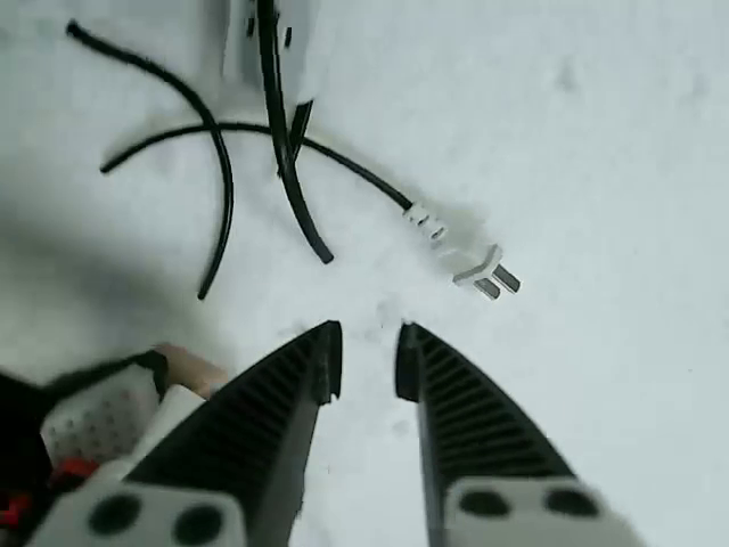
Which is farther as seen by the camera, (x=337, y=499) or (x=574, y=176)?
(x=337, y=499)

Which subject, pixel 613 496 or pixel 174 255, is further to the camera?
pixel 613 496

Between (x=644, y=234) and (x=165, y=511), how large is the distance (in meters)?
0.20

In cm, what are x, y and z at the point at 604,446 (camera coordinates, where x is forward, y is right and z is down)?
(25.2, 11.9, 8.7)

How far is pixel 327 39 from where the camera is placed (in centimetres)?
17.8

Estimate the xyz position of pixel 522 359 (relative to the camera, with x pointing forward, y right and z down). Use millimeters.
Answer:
(231, 73, 42)

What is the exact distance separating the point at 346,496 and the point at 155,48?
22.1 cm

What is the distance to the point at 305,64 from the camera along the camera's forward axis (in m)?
0.18

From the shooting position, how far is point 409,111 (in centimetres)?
18.7

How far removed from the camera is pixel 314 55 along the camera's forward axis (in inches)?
7.04

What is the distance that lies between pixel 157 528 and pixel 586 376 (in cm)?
21.1

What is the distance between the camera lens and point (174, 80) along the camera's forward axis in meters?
0.18

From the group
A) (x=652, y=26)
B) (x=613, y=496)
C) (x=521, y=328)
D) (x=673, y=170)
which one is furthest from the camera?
(x=613, y=496)

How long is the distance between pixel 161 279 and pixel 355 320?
0.272ft

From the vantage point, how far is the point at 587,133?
19.1cm

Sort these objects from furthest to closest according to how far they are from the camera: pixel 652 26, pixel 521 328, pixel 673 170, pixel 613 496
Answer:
pixel 613 496, pixel 521 328, pixel 673 170, pixel 652 26

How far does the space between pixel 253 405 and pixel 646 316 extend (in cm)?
18.7

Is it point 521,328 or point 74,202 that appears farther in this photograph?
point 521,328

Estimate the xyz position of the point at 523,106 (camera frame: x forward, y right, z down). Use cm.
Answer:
(18.7, 5.9, -5.7)

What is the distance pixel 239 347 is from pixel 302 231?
0.07 m

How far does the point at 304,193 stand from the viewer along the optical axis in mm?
200

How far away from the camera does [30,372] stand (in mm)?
233

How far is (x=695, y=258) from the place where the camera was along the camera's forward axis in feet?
0.69
